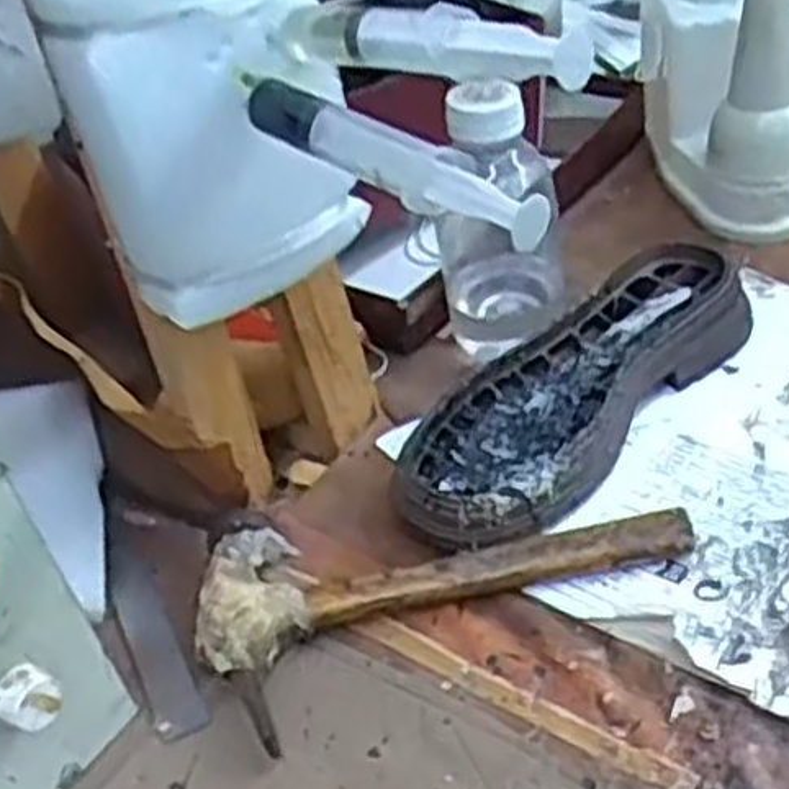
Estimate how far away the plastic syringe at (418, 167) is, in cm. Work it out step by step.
Edges: (248, 100), (548, 232)
Actual size ≈ 11.9 cm
Size in the image = sqrt((548 - 248)^2 + (232 - 100)^2) = 328 px
Focal length ≈ 1170 px
Distance from the camera = focal length * actual size / size in the image = 1170 * 11.9 / 328 = 42.4 cm
